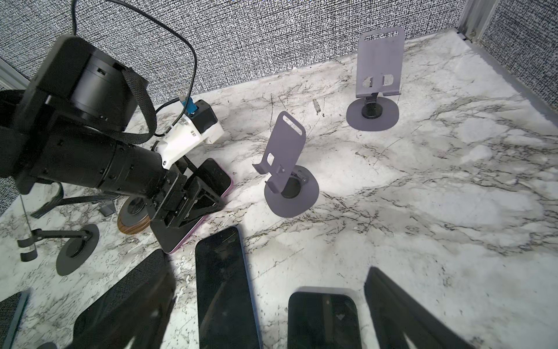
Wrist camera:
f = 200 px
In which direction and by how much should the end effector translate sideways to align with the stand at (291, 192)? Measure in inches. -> From here, 1.1 inches to the right.
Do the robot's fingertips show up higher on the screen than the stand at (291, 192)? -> No.
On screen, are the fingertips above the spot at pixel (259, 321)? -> Yes.
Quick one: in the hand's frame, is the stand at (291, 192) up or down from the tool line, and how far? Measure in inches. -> Move 3.0 inches down.
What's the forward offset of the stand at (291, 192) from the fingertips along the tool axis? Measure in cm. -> 19.2 centimeters.
